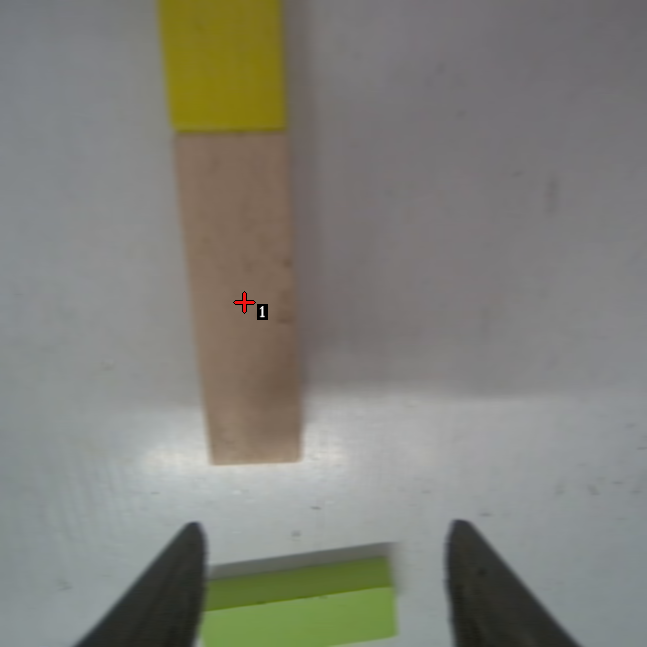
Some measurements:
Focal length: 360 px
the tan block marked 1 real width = 1.1 in
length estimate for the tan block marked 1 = 3.5 in
